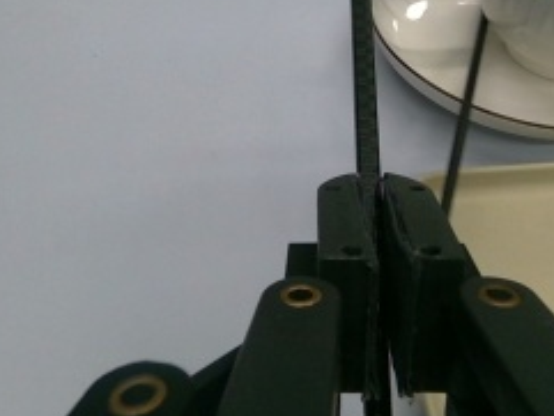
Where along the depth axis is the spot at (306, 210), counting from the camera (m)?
0.229
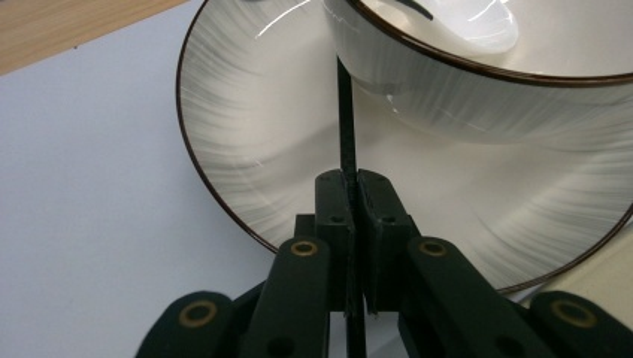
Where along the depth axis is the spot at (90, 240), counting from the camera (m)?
0.133
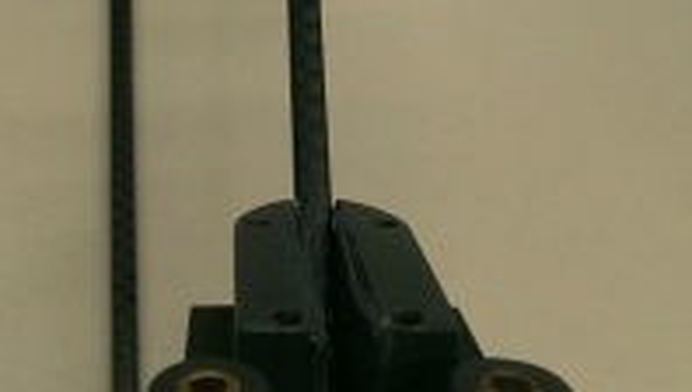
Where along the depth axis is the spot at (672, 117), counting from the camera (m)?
0.226
